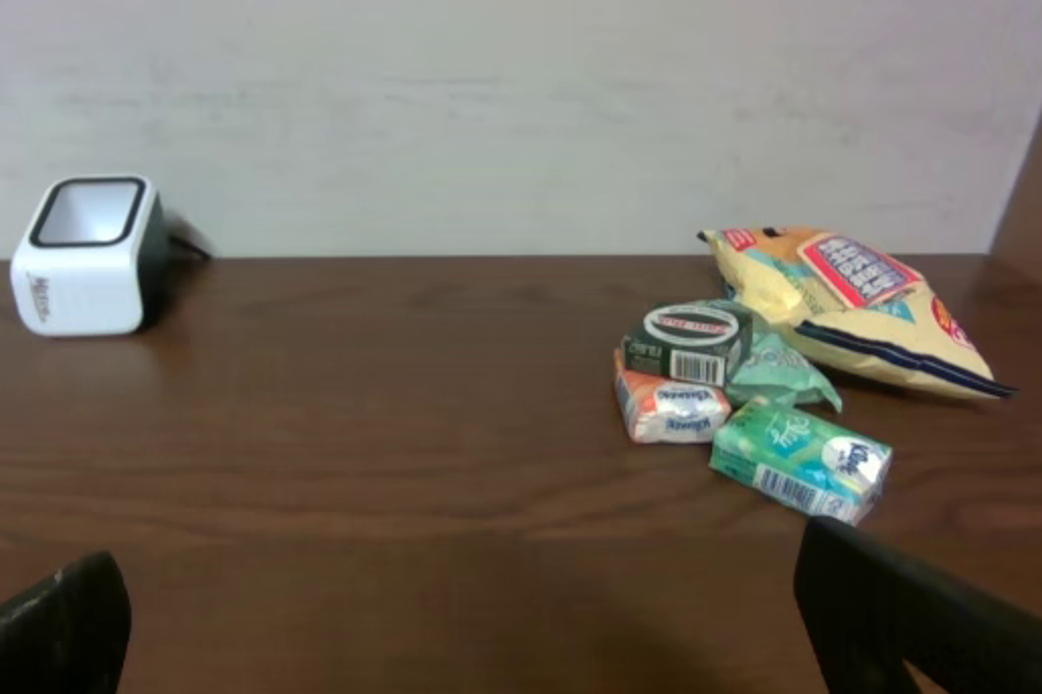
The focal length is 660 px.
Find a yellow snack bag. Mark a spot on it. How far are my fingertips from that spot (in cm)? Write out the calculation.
Where the fingertips would meet: pixel (441, 596), depth ~ 9.5 cm
Yellow snack bag: pixel (905, 347), depth ~ 38.5 cm
Forward = object depth - fingertip depth = 38.5 - 9.5 = 29.0 cm
Right of the fingertips ~ 27.4 cm
Down from the fingertips ~ -4.0 cm
Distance = sqrt(forward**2 + right**2 + down**2) = sqrt(29.0**2 + 27.4**2 + (-4.0)**2) = 40.1 cm
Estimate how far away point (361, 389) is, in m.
0.433
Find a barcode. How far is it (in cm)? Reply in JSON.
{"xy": [779, 486], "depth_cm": 33.3}
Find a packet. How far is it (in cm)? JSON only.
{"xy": [816, 466], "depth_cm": 32.3}
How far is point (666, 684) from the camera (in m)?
0.257
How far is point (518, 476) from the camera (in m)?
0.361
